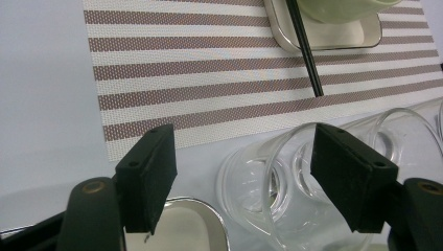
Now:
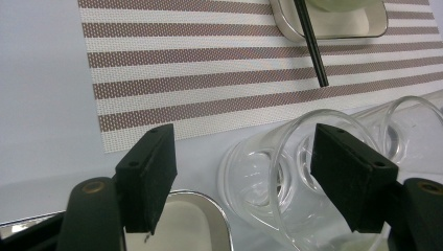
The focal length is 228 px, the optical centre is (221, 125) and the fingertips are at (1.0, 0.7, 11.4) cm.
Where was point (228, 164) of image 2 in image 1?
[226, 172]
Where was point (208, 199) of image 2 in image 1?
[206, 205]
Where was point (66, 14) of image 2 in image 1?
[70, 20]
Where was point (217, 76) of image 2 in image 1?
[216, 87]
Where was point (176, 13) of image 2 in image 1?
[176, 26]
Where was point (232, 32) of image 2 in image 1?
[230, 45]
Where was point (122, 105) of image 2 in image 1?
[126, 115]
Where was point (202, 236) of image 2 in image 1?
[200, 240]
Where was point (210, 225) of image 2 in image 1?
[208, 230]
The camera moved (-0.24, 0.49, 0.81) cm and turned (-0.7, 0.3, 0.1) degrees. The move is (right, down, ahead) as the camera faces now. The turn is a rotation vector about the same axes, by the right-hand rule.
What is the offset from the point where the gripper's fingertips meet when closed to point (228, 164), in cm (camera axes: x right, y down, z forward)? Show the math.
In image 1: (226, 172)
Lens distortion: small
With the camera's turn undone = (226, 172) rotated by (0.7, -0.3, -0.1) degrees = (225, 169)
Disparity in y = 169 − 164 = 5 px, too small to triangulate
Estimated depth ≈ 17.9 cm
Right of the camera = (x − centre x) × depth / focal length = (228 − 221) × 17.9 / 228 = 0.5 cm
Down from the camera = (y − centre y) × depth / focal length = (164 − 125) × 17.9 / 228 = 3.1 cm
Offset = (right, down, depth) − fingertips = (0.5, 3.1, 17.9) − (1.0, 0.7, 11.4) = (-0.5, 2.4, 6.5) cm
Between the fingers? no
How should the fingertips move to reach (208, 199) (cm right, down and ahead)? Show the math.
In image 1: (206, 205)
Lens distortion: small
With the camera's turn undone = (206, 205) rotated by (0.7, -0.3, -0.1) degrees = (205, 202)
Disparity in x = 205 − 208 = -3 px, too small to triangulate
Estimated depth ≈ 14.2 cm
Right of the camera = (x − centre x) × depth / focal length = (208 − 221) × 14.2 / 228 = -0.8 cm
Down from the camera = (y − centre y) × depth / focal length = (199 − 125) × 14.2 / 228 = 4.6 cm
Offset = (right, down, depth) − fingertips = (-0.8, 4.6, 14.2) − (1.0, 0.7, 11.4) = (-1.8, 3.9, 2.8) cm
Between the fingers? no
